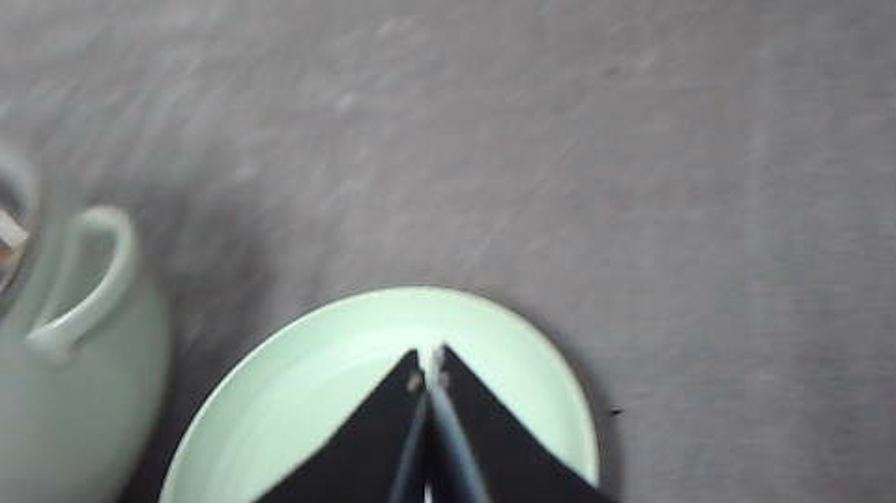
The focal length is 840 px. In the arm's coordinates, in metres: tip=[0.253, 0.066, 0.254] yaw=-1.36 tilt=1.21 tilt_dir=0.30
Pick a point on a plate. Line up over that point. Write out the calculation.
Plate: pixel (266, 416)
Spot straight below the gripper: below the picture
Offset right in the picture ~ -0.137 m
Offset up in the picture ~ 0.161 m
Picture right, in the arm's axes = (cos(yaw), sin(yaw)) = (cos(-1.36), sin(-1.36)) = (0.209, -0.978)
Picture up, in the arm's axes = (-sin(yaw), cos(yaw)) = (0.978, 0.209)
Move = offset right * picture right + offset up * picture up = -0.137 * (0.209, -0.978) + 0.161 * (0.978, 0.209) = (0.129, 0.168) m
Target = tip + move = (0.253, 0.066) + (0.129, 0.168) = (0.382, 0.234) m
Distance to move = sqrt(0.129**2 + 0.168**2) = 0.212 m
Lined up before moving (within 0.02 m)? 0.212 >= 0.02, so no
